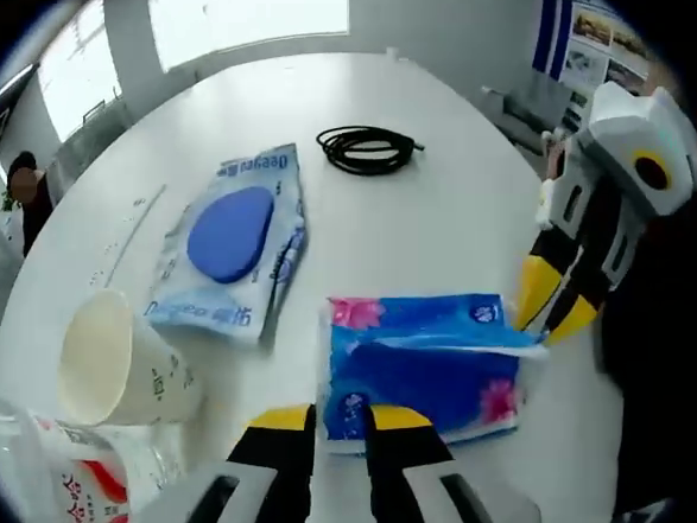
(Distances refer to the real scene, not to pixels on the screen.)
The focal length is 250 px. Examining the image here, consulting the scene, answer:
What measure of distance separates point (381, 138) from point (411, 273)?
0.698ft

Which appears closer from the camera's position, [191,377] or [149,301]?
[191,377]

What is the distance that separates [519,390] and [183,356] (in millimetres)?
258

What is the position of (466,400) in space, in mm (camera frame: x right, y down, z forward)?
(68, 78, 117)

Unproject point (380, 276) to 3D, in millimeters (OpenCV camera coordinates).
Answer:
(25, 12, 197)

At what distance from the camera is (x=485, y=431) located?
0.117 metres

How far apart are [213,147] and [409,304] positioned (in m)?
0.398

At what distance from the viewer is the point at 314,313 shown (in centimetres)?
17.8

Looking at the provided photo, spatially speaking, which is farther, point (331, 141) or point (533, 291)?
point (331, 141)

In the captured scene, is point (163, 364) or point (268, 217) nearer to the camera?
point (163, 364)

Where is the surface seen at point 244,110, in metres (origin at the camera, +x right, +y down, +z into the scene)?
(-0.231, -0.342, 0.458)

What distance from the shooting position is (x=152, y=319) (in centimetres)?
15.0

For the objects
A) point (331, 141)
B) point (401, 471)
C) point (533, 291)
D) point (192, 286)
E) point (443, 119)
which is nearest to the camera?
point (401, 471)

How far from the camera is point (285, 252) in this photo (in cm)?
19.8

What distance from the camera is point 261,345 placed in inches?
6.45

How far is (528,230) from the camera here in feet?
0.764

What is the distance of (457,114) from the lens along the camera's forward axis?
43.4 centimetres

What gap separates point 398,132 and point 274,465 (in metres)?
0.410

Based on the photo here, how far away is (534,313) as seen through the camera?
0.121 metres

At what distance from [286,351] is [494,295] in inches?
6.03

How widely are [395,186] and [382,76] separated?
2.026 feet

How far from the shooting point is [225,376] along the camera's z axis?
0.490 ft

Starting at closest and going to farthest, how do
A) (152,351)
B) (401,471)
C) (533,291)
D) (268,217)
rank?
(401,471) → (152,351) → (533,291) → (268,217)
